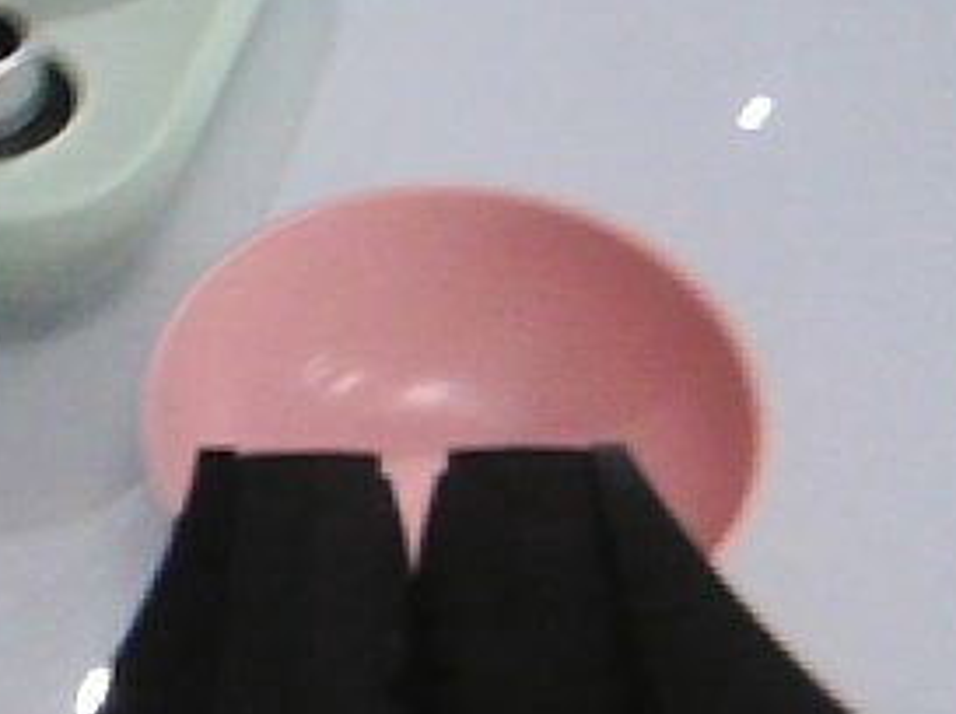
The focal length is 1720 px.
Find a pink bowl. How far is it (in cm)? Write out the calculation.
Position in the image: (411, 327)
Edges: (153, 358), (748, 372)
Apparent size = sqrt((748 - 153)^2 + (372 - 358)^2) = 595 px
True size ≈ 13.5 cm
Distance from the camera = focal length * true size / apparent size = 1720 * 13.5 / 595 = 39.0 cm
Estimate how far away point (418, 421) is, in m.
0.418
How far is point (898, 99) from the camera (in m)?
0.559
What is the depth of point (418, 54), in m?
0.568
